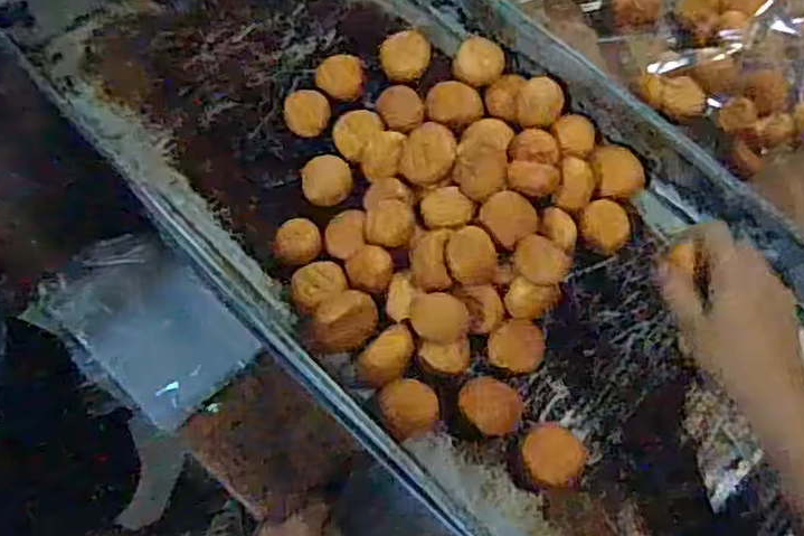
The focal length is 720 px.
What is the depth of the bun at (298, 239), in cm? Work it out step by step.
Edges: (273, 243), (322, 243)
True span ≈ 4.5 cm
Span in pixels = 322 - 273 = 49 px
Depth = focal length * true span / span in pixels = 720 * 4.5 / 49 = 66.1 cm
